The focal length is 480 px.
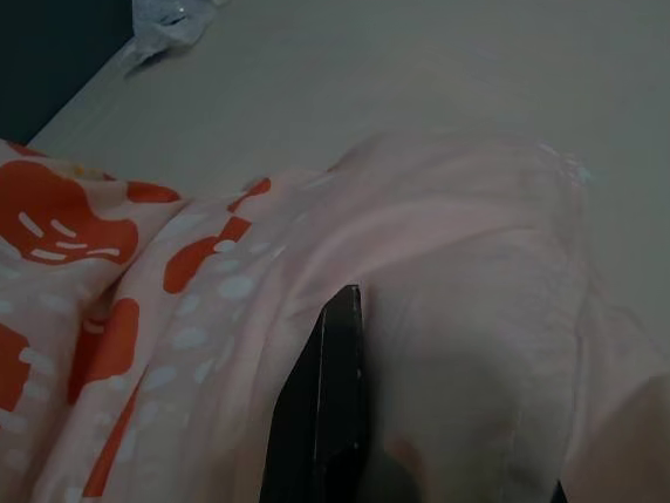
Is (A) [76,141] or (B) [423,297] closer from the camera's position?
(B) [423,297]

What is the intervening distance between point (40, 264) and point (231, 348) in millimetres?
132

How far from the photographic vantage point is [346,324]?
0.086m

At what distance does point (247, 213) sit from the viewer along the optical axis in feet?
0.749

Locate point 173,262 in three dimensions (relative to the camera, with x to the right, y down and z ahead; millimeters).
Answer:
(-72, 4, 216)

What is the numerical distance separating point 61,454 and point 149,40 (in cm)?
94.2

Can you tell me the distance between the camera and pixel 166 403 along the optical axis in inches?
5.32

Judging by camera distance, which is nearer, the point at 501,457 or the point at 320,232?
the point at 501,457

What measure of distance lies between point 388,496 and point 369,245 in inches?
2.67

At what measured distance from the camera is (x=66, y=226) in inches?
9.27

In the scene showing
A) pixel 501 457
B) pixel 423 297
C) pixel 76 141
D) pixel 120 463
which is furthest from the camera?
pixel 76 141

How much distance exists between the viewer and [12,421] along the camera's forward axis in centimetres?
15.5

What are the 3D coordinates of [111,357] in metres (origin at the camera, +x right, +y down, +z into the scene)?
(-0.081, 0.038, 0.176)

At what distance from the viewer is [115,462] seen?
13.6cm

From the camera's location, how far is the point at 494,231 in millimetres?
121

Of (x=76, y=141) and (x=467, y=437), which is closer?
(x=467, y=437)

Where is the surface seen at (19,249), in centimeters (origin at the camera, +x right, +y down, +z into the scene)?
(-13.8, -0.1, 21.2)

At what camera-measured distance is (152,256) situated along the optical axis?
8.94 inches

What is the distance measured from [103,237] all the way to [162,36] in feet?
2.655

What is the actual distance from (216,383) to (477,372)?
73 millimetres

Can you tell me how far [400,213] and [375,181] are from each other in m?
0.029

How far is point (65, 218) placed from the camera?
0.236 metres

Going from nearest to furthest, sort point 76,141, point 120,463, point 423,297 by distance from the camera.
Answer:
point 423,297, point 120,463, point 76,141
